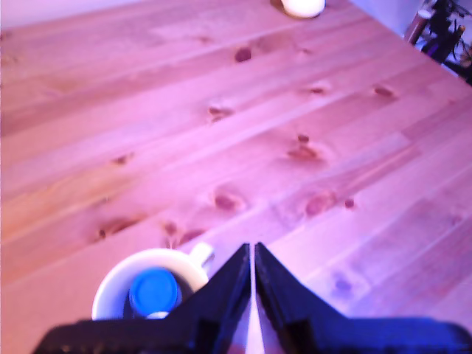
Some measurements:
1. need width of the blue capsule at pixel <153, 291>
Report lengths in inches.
roughly 1.5 in
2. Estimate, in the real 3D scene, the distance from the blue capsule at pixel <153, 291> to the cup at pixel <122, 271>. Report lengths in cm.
roughly 2.9 cm
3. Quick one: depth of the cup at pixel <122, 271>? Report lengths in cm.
roughly 25.2 cm
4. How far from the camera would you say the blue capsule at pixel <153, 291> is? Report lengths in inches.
roughly 10.1 in
